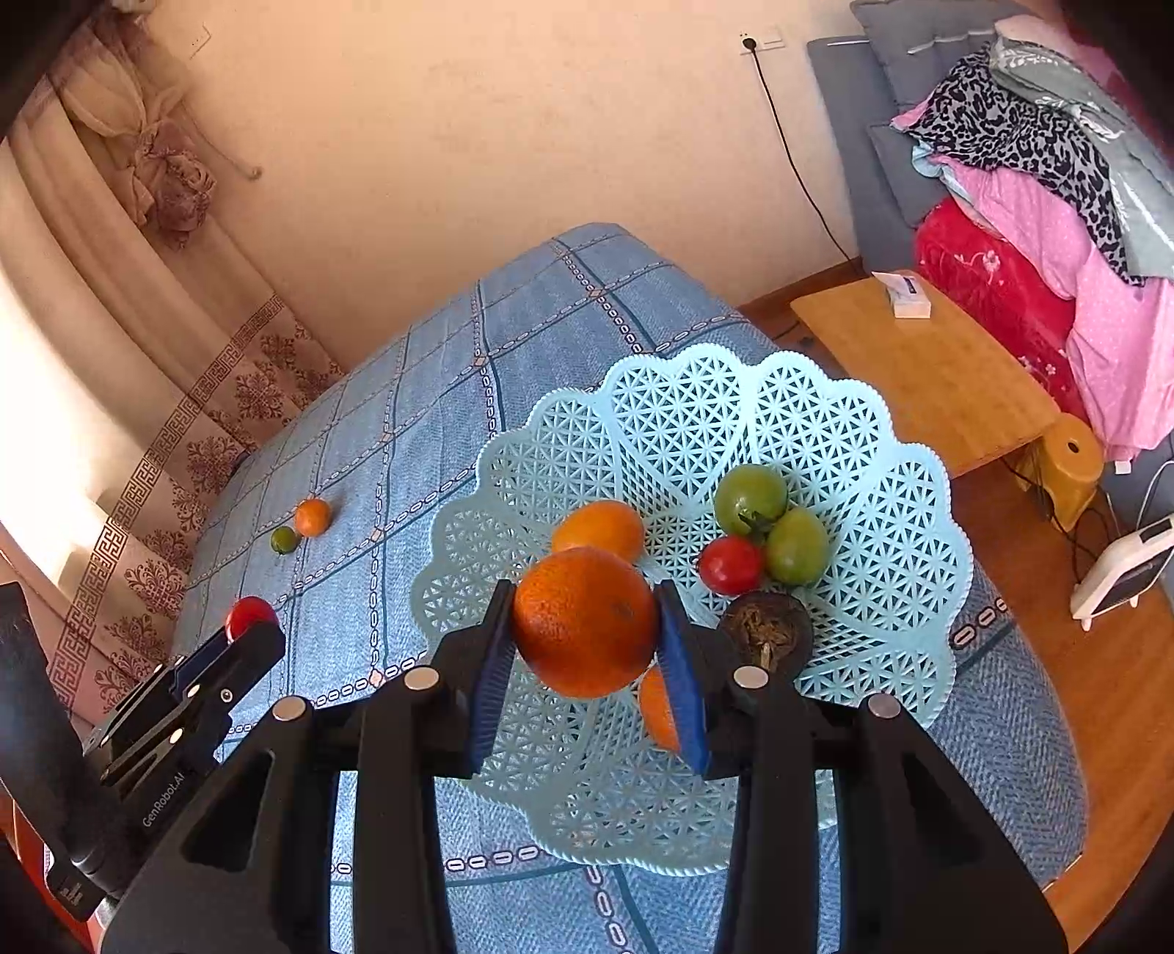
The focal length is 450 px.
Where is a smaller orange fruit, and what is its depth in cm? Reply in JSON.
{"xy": [599, 525], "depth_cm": 19.8}
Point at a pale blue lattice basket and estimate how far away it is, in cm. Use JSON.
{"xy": [866, 470], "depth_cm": 16.1}
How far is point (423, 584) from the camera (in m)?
0.186
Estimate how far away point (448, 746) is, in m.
0.066
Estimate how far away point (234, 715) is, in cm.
29.2
